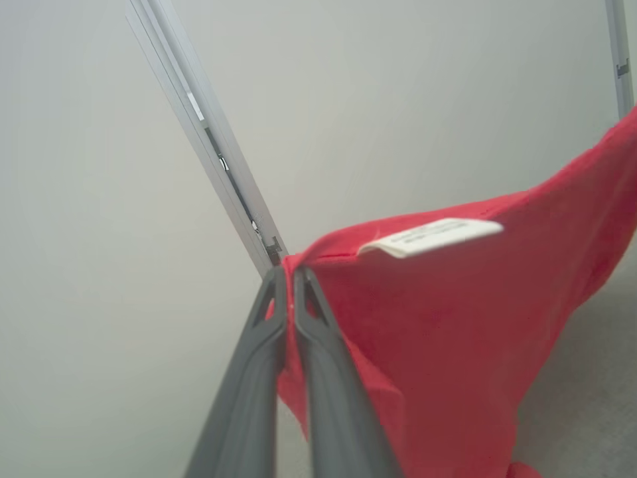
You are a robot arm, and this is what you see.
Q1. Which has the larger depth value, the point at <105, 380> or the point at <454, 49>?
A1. the point at <454, 49>

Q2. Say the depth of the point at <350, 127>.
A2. 64.4 cm

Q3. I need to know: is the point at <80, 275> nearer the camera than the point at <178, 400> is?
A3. yes

